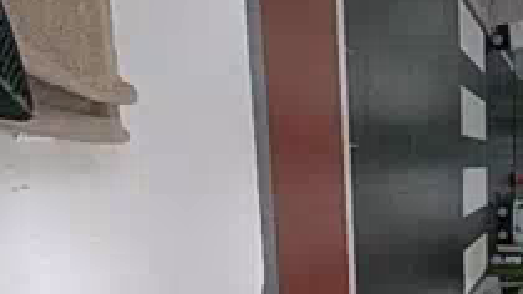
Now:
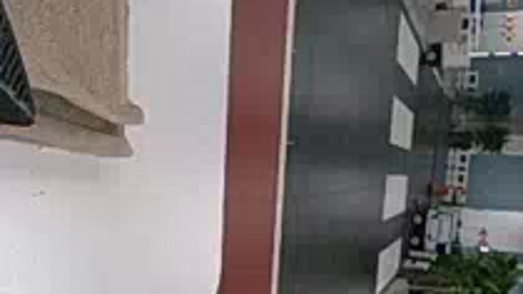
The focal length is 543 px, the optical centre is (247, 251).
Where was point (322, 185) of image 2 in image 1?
[392, 186]
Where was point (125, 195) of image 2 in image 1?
[133, 188]
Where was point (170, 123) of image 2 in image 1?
[182, 107]
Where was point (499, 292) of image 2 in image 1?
out of view
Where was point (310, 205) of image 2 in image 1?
[382, 207]
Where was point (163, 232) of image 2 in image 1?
[186, 229]
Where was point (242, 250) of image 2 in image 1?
[314, 259]
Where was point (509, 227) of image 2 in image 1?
out of view
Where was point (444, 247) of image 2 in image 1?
out of view
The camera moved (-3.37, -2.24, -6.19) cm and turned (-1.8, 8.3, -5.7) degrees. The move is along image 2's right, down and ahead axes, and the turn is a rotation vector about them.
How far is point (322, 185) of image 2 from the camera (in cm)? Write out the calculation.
Match in image 1: (392, 186)
Lens distortion: small
Corrected for the turn = (392, 186) rotated by (1.8, -8.3, 5.7) degrees = (317, 181)
Shift in x = 317 − 322 = -5 px, too small to triangulate
Depth by eye ≈ 400.6 cm
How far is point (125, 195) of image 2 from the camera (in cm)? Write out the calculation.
Match in image 1: (133, 188)
Lens distortion: small
Corrected for the turn = (133, 188) rotated by (1.8, -8.3, 5.7) degrees = (55, 152)
Shift in x = 55 − 125 = -70 px
Pixels from centre = 55 − 247 = -192 px
Depth = (focal length × move right − pixels from centre × move ahead) ÷ shift = (543 × (-3.37) − (-192) × (-6.19)) ÷ (-70) = (-1829.91 − 1188.48) ÷ (-70) = -3018.39 ÷ (-70) = 43.1 cm
